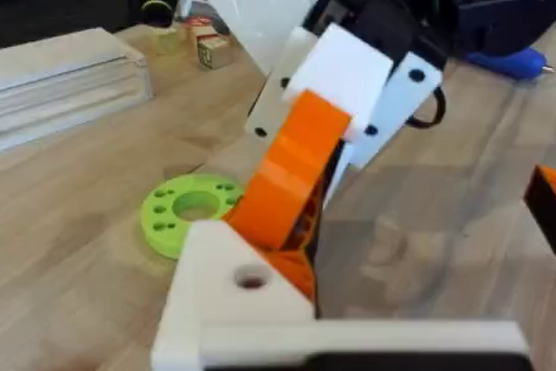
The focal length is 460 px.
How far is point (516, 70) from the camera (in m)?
0.63
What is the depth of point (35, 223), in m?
0.37
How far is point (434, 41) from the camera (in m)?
0.20
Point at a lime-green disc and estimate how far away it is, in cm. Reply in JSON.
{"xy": [198, 196], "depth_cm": 39.6}
